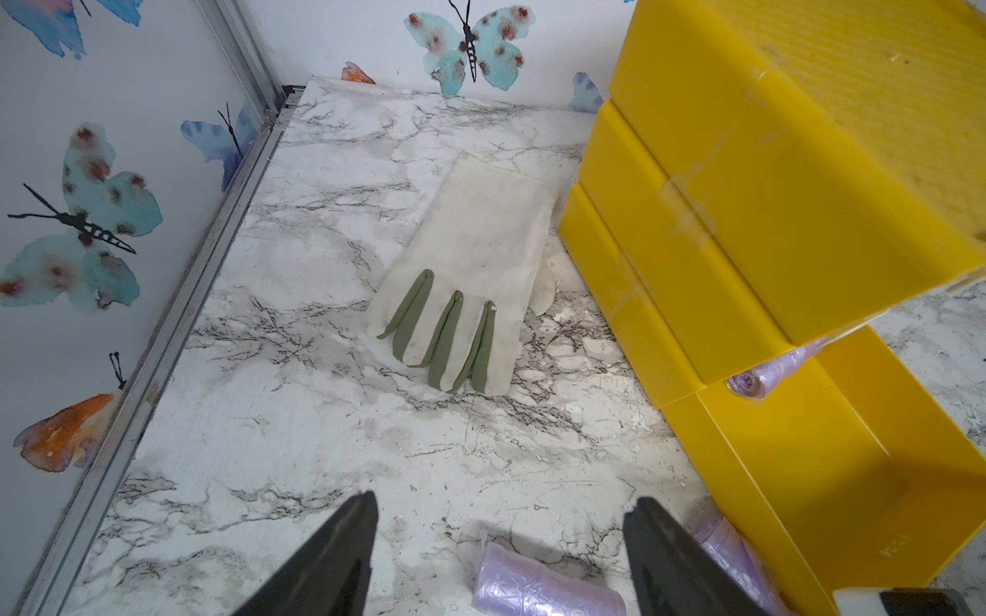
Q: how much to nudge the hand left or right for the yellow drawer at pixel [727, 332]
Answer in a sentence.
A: The left/right displacement of the yellow drawer at pixel [727, 332] relative to the tool tip is 14.1 cm right.
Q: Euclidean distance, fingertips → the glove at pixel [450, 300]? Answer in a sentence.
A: The Euclidean distance from the gripper fingertips to the glove at pixel [450, 300] is 25.2 cm.
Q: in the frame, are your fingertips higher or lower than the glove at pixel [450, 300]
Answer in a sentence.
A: The fingertips are lower in the frame.
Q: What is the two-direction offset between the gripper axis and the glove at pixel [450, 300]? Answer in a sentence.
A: The alignment correction needed for the glove at pixel [450, 300] in gripper coordinates is 4.6 cm left and 5.2 cm down.
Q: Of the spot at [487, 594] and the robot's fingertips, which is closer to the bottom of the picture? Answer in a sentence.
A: The spot at [487, 594] is nearer the bottom of the picture than the robot's fingertips.
